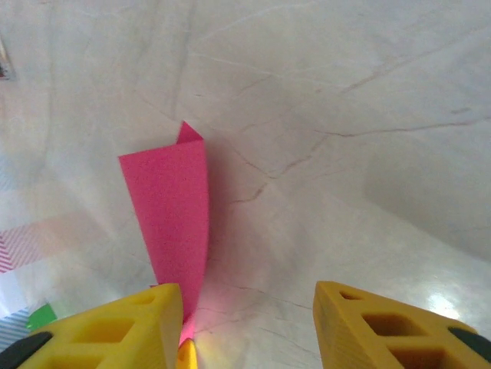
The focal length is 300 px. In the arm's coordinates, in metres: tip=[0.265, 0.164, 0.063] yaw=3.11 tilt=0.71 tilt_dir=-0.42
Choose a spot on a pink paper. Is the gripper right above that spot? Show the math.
Pink paper: at (166, 178)
Going straight down, the gripper lands at: (322, 243)
Offset right in the picture ≈ -0.077 m
Offset up in the picture ≈ 0.025 m
Picture right, in the arm's axes = (cos(yaw), sin(yaw)) = (cos(3.11), sin(3.11)) = (-1.000, 0.032)
Picture up, in the arm's axes = (-sin(yaw), cos(yaw)) = (-0.032, -1.000)
Move = offset right * picture right + offset up * picture up = -0.077 * (-1.000, 0.032) + 0.025 * (-0.032, -1.000) = (0.076, -0.027) m
Goal = tip + move = (0.265, 0.164) + (0.076, -0.027) = (0.341, 0.137) m
Distance to move = sqrt(0.076^2 + (-0.027)^2) = 0.081 m
Lined up (within 0.02 m)? 0.081 >= 0.02, so no
